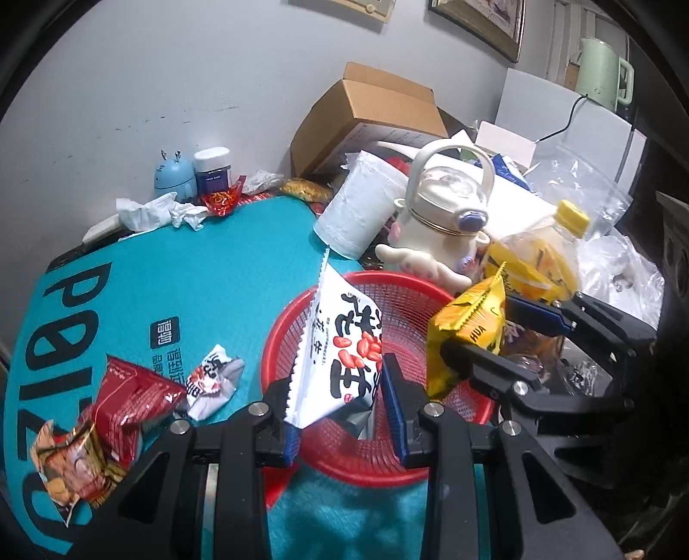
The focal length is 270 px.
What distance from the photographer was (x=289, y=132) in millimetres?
488

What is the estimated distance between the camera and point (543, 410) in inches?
2.85

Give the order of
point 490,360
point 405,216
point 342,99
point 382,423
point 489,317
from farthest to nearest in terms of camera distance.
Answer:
point 342,99, point 405,216, point 382,423, point 489,317, point 490,360

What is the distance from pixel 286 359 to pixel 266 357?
0.021 m

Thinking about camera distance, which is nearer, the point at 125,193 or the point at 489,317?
the point at 489,317

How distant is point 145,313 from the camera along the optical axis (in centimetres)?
25.4

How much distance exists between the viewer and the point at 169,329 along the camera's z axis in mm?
246

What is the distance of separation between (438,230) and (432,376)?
0.148 metres

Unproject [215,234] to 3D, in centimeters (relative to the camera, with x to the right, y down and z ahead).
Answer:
(-19.7, -8.8, 37.0)

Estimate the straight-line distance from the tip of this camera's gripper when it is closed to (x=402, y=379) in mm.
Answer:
41

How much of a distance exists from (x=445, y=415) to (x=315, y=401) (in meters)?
0.043

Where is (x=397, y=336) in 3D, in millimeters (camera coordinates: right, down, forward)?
(56, 46, 263)

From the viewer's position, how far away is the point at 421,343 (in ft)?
0.845

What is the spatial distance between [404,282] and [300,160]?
384 mm

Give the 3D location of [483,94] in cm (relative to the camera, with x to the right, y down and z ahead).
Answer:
(50.3, -70.2, 64.7)

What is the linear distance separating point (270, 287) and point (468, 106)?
2.893 ft

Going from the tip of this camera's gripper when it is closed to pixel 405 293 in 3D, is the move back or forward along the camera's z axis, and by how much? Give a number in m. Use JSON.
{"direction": "forward", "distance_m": 0.117}

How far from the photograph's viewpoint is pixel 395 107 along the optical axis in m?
0.365

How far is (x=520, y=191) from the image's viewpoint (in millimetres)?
258

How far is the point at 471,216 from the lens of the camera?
8.16 inches

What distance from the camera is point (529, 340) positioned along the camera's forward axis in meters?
0.170

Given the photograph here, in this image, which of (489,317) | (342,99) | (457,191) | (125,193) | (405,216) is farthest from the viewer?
(125,193)

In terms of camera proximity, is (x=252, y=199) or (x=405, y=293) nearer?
(x=405, y=293)

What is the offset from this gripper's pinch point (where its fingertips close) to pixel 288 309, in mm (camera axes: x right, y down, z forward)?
(-44, -20, 81)

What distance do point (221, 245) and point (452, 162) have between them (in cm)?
33.7

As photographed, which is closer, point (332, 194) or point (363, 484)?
point (363, 484)

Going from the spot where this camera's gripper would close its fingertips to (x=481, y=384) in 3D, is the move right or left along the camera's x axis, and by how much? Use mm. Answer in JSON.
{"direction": "right", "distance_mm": 61}
